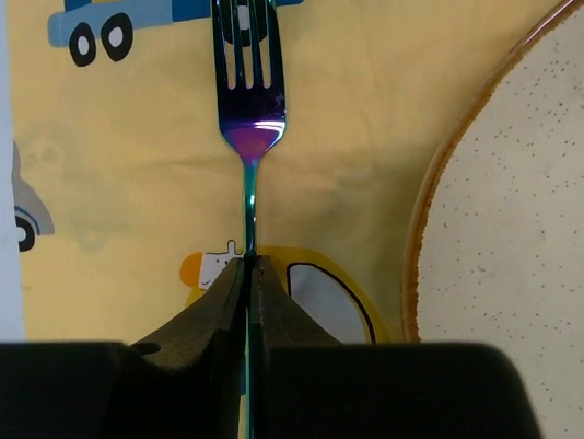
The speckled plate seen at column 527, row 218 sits 84 mm from the gripper's fingertips.
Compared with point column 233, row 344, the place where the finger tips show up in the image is higher.
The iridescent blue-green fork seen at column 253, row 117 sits 50 mm from the gripper's fingertips.
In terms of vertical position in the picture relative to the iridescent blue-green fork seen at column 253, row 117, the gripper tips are further down.
